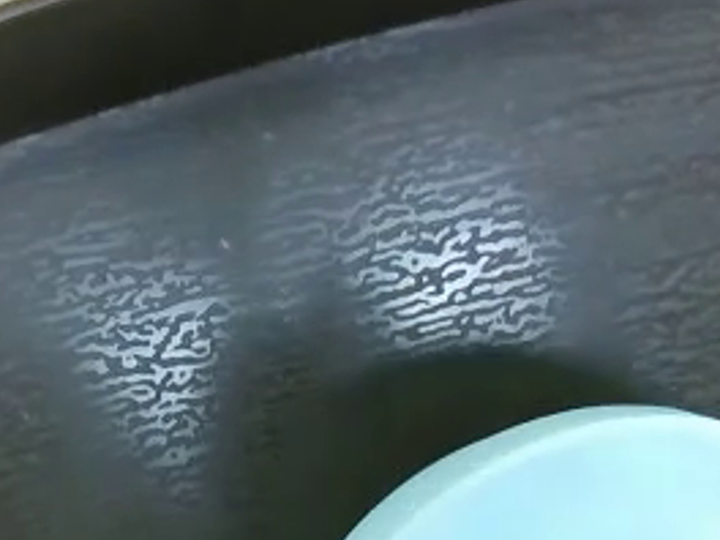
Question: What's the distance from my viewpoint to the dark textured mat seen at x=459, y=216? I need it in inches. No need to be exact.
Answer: Around 7 inches.

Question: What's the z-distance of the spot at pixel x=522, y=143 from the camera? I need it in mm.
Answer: Roughly 184 millimeters from the viewpoint.

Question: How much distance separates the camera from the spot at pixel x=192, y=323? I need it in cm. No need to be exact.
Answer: It's about 17 centimeters away.

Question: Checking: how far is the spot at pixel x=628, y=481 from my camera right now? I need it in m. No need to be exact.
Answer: 0.18 meters or so.

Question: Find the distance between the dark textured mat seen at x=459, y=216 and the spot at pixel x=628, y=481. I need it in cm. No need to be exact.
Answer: 6 centimeters

